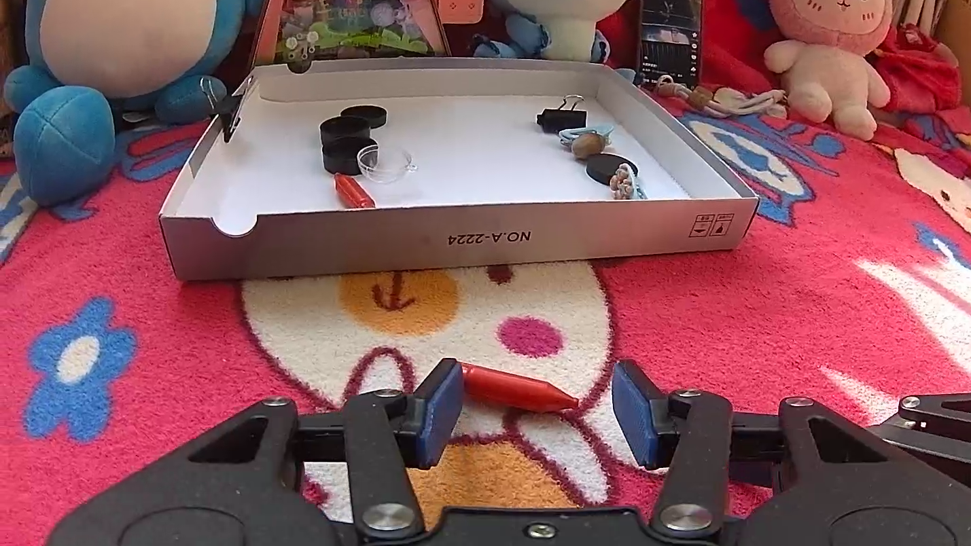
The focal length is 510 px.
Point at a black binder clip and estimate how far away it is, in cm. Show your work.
Pixel: (560, 118)
Edges: (536, 120), (583, 109)
Size in pixels = sqrt((583 - 536)**2 + (120 - 109)**2) = 48 px
Real size ~ 3.6 cm
Distance = focal length * real size / size in pixels = 510 * 3.6 / 48 = 38.2 cm
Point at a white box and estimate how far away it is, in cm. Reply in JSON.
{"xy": [462, 136], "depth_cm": 34.6}
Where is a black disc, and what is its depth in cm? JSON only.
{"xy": [602, 167], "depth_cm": 32.5}
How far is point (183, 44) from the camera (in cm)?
28.6
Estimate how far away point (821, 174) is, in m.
0.40
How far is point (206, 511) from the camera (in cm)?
5.2
